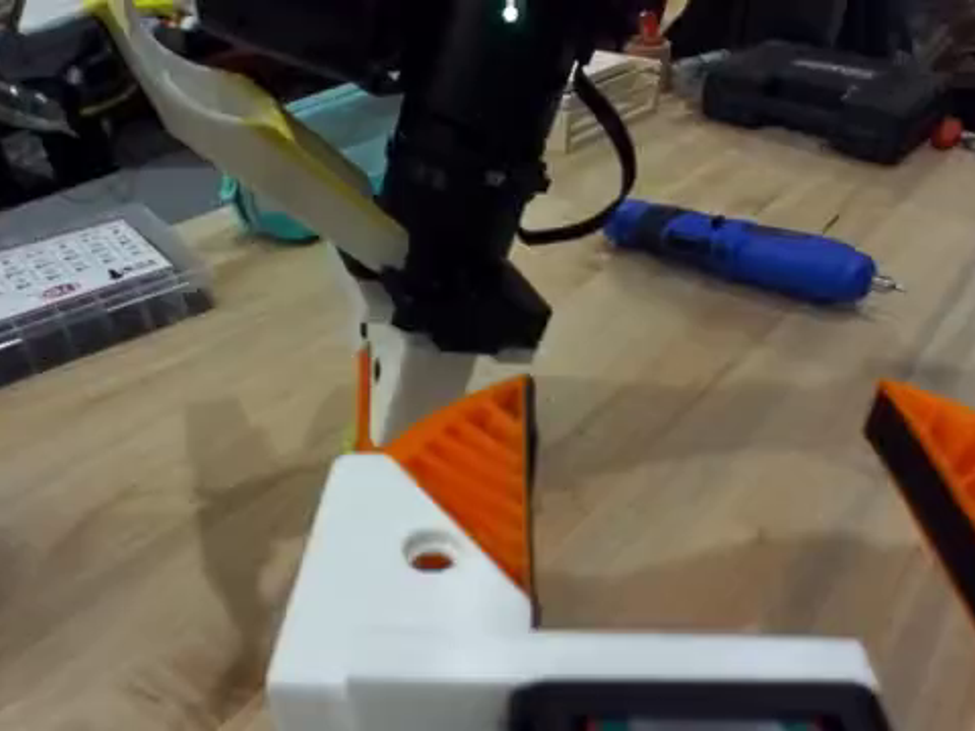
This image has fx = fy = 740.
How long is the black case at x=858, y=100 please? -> 0.249 m
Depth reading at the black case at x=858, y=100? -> 0.756 m
